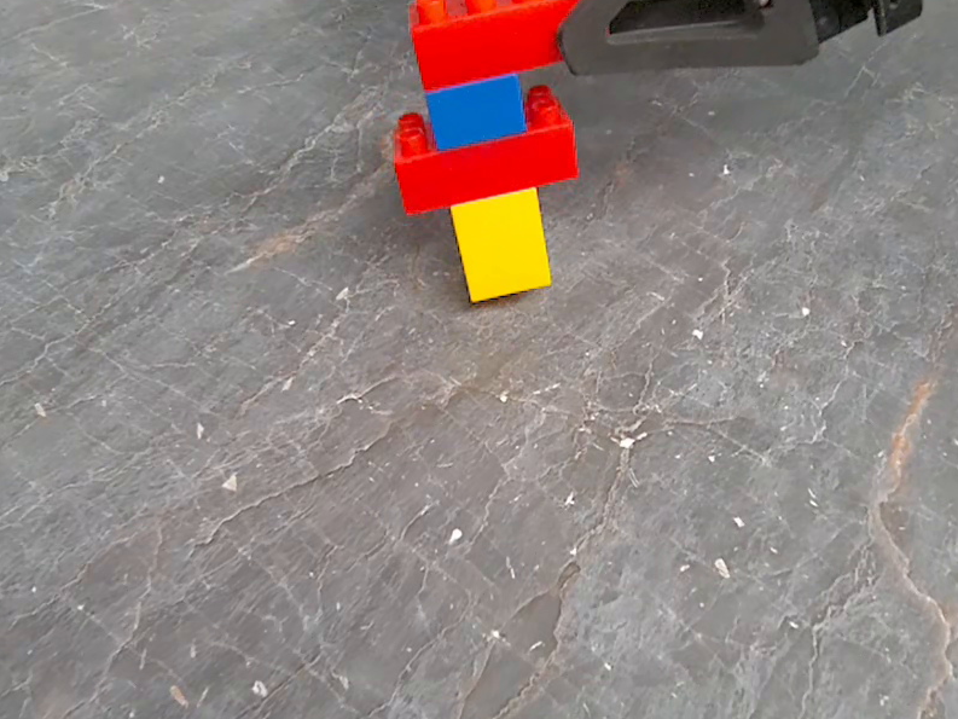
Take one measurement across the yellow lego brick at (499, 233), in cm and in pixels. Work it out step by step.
True size ~ 3.6 cm
Opposite edges: (492, 198), (513, 293)
Apparent size = sqrt((513 - 492)**2 + (293 - 198)**2) = 97 px
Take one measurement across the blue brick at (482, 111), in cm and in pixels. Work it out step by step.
True size ~ 3.3 cm
Opposite edges: (431, 122), (523, 103)
Apparent size = sqrt((523 - 431)**2 + (122 - 103)**2) = 94 px
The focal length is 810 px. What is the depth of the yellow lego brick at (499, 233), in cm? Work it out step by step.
Depth = focal length * true size / apparent size = 810 * 3.6 / 97 = 30.1 cm
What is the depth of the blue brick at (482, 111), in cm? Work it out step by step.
Depth = focal length * true size / apparent size = 810 * 3.3 / 94 = 28.4 cm
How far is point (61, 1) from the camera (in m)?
0.438
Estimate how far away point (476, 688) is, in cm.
23.3
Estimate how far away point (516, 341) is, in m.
0.316
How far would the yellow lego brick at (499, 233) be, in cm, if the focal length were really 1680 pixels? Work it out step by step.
Depth = focal length * true size / apparent size = 1680 * 3.6 / 97 = 62.4 cm
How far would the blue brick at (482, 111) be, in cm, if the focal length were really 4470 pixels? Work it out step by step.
Depth = focal length * true size / apparent size = 4470 * 3.3 / 94 = 156.9 cm
